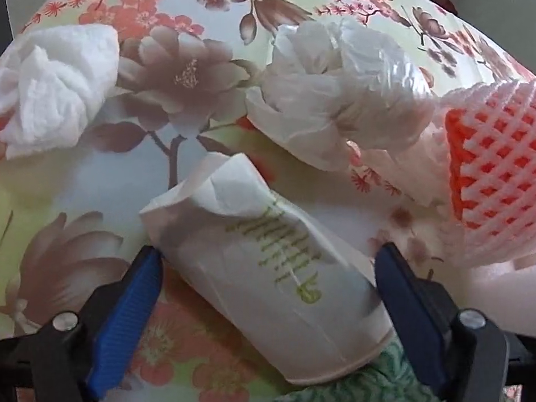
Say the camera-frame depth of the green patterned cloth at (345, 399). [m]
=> It's 0.105 meters away.
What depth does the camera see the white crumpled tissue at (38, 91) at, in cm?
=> Estimated at 10.6 centimeters.
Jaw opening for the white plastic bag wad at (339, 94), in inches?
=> 2.9 inches, roughly.
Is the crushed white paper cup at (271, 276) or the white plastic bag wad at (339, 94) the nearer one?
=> The crushed white paper cup is closest.
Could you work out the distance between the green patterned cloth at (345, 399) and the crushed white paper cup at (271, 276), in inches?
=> Approximately 2.3 inches.
